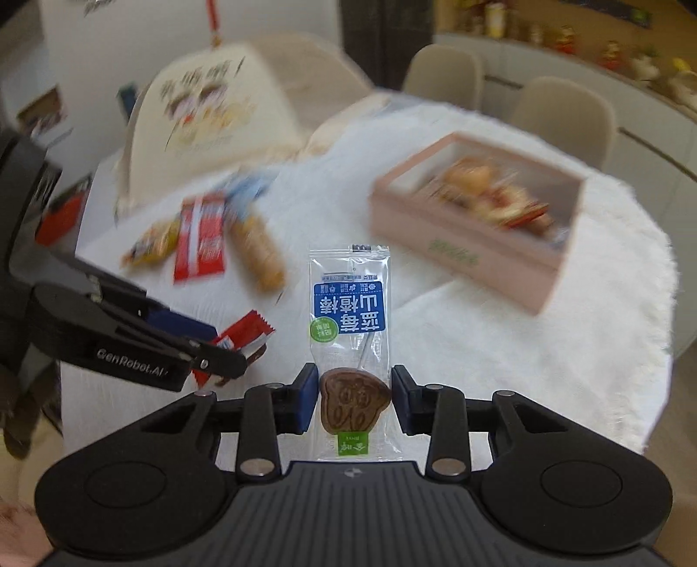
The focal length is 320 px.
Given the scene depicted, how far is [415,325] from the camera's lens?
287mm

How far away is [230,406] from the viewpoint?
3.27 inches

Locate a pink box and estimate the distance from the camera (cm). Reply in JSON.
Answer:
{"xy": [462, 257], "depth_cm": 30.2}

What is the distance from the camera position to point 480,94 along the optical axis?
1.13m

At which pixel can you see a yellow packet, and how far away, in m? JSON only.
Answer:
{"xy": [153, 242], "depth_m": 0.341}

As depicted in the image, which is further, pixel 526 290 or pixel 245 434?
pixel 526 290

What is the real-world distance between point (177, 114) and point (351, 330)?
0.61 m

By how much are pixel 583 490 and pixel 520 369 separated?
0.23 metres

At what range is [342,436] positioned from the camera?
0.414 ft

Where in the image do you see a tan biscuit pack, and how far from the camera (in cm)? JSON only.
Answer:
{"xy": [259, 251], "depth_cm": 32.6}

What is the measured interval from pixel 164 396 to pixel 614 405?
16.17 inches

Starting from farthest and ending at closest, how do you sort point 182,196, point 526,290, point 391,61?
point 391,61, point 182,196, point 526,290

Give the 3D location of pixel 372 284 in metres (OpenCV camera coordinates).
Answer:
(0.008, -0.005, 0.140)

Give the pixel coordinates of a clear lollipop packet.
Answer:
(351, 345)

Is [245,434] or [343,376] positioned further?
[343,376]

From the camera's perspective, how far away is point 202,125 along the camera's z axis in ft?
1.63

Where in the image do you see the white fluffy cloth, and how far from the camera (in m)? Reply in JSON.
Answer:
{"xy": [501, 362], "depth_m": 0.254}

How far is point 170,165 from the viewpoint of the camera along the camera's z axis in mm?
512

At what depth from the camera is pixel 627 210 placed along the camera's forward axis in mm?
391

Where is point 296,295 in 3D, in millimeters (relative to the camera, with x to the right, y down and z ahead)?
(-59, -2, 322)

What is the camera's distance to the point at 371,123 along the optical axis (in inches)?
24.55

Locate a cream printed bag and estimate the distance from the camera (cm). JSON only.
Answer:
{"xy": [205, 118], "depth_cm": 49.4}

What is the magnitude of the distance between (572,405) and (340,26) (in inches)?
95.94
